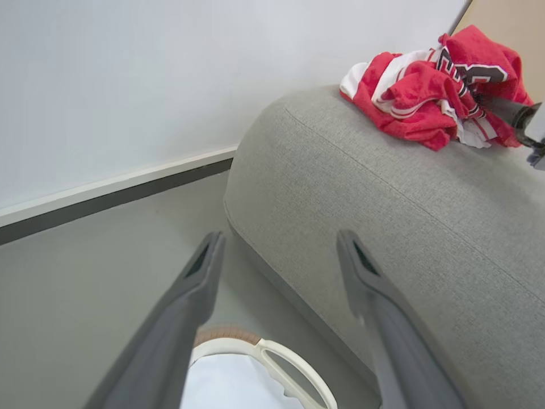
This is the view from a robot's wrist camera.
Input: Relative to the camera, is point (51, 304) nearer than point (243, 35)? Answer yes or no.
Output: Yes.
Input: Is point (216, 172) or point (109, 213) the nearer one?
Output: Point (109, 213).
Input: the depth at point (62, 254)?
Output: 475 mm.
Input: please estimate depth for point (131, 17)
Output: 403 mm.
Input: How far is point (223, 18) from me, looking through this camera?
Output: 507 mm.
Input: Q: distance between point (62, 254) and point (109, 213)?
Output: 120 mm.
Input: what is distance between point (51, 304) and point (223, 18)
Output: 558 mm.
